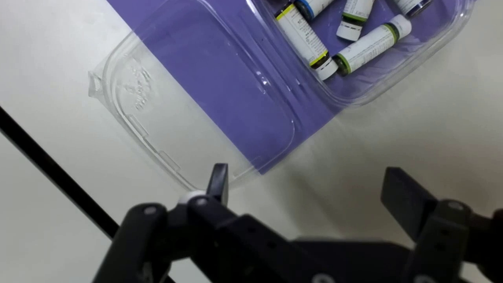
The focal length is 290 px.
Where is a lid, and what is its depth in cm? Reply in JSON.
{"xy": [191, 90], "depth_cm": 29.3}
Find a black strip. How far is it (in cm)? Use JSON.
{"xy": [11, 129], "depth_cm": 28.9}
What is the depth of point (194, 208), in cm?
11.1
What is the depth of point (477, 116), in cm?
33.2
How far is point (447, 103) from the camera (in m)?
0.325
